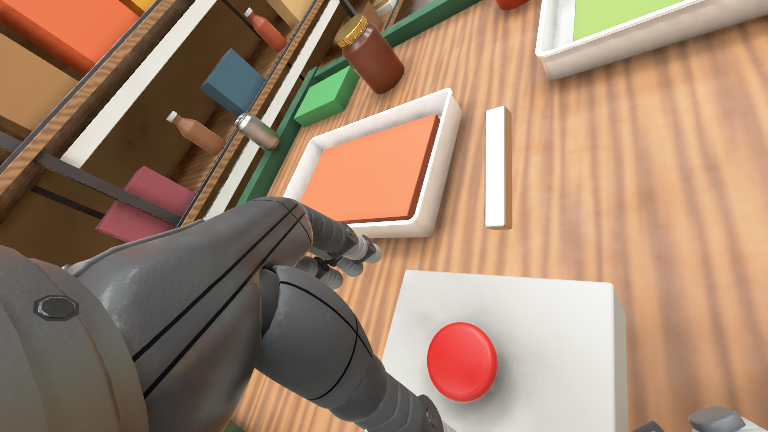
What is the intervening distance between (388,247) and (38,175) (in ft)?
5.287

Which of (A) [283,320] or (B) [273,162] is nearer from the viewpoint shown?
(A) [283,320]

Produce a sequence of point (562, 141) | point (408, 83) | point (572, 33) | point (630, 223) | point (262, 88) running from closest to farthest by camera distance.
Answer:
point (630, 223) < point (562, 141) < point (572, 33) < point (408, 83) < point (262, 88)

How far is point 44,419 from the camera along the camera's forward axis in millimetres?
28

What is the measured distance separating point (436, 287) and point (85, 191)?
79.61 inches

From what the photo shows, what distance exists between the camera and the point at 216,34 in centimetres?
206.7

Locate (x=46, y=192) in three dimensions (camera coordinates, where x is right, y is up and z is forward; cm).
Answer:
(-155.0, 10.8, 145.0)

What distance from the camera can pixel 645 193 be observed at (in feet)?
1.086

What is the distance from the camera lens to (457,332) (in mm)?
158

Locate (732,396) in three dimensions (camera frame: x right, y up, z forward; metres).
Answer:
(0.255, -0.132, 0.231)

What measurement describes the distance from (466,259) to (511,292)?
0.257 metres

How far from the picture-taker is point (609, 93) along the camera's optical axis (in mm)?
414

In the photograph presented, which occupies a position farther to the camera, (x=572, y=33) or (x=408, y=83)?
(x=408, y=83)

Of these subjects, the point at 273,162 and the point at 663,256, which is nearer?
the point at 663,256

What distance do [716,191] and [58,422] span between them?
1.429 feet

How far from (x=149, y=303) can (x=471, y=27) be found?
81.9cm

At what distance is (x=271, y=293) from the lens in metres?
0.073

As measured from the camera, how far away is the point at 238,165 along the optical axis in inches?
53.74

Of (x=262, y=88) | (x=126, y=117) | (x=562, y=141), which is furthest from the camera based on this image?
(x=126, y=117)

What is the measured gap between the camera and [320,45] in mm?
2719

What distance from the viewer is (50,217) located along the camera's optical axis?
145.5cm

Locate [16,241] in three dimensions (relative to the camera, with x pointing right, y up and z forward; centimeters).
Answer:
(-159.9, -11.1, 137.4)

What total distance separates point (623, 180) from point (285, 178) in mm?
800
